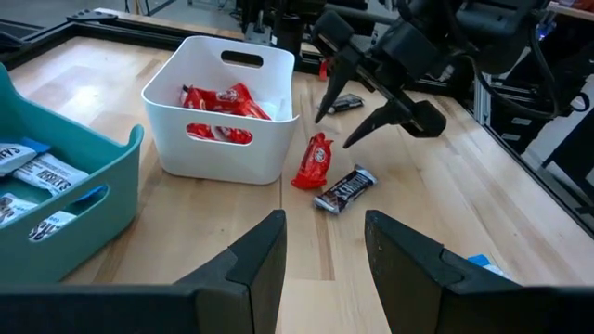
> If the teal bin at [35, 263] were pushed directly toward the centre of the photo, which way would it move in the image, left or right?
Right.
> From the middle of the image, which direction, left or right, should a sideways sweep go so that it meets the teal bin at [35, 263] on its way to the border?
Left.
